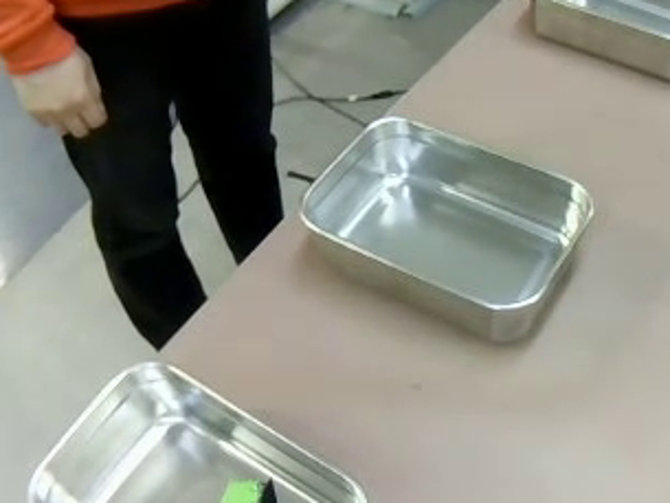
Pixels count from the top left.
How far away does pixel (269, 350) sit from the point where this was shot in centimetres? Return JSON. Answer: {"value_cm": 54.7}
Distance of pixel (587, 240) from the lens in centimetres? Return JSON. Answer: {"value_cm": 57.4}
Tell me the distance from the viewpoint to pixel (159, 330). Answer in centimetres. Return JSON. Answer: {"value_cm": 142.6}
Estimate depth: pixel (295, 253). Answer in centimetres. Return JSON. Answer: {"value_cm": 59.8}
